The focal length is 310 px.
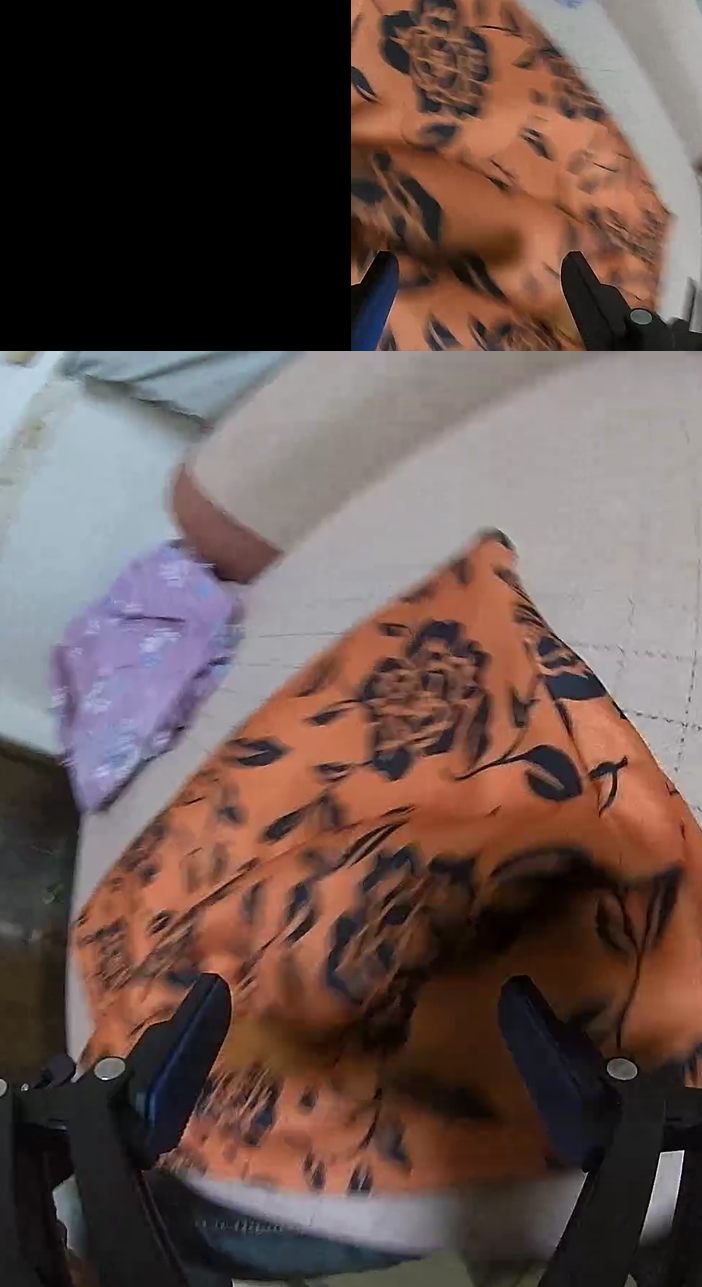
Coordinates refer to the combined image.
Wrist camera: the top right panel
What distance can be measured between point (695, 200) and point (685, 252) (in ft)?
0.752

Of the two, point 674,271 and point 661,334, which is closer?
point 661,334

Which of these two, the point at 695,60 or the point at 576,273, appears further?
the point at 695,60

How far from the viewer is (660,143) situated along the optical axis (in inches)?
23.27

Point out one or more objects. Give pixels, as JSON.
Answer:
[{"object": "orange garment", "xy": [429, 134]}]

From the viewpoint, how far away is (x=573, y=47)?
387mm

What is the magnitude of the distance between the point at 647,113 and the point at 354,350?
1.998ft

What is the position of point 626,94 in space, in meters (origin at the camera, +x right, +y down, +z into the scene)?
(0.177, -0.137, 0.501)

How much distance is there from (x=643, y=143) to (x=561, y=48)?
23.7 centimetres

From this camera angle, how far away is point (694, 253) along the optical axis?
688 millimetres

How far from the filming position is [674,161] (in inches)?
26.05

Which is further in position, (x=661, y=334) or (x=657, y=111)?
(x=657, y=111)

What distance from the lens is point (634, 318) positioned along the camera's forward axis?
2.87 inches

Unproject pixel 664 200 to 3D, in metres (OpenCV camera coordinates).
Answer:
(0.264, 0.047, 0.540)

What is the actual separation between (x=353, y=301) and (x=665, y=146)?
25.98 inches

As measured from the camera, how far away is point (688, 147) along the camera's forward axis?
805mm

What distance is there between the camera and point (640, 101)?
1.824 ft

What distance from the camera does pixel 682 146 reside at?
771 mm
